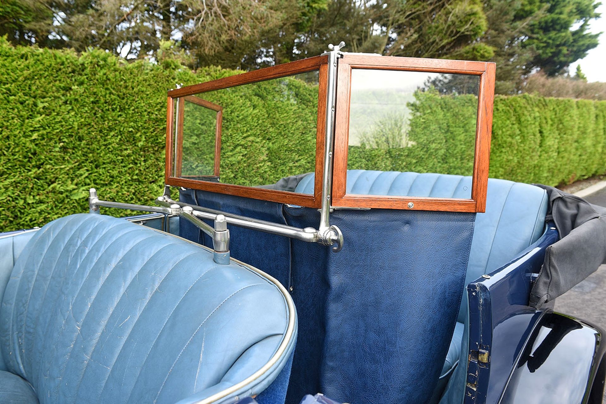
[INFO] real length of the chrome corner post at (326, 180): 0.56 m
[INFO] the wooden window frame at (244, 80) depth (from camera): 1.68 m
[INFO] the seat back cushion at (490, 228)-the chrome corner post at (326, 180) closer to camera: the chrome corner post
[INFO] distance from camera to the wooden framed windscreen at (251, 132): 1.87 m
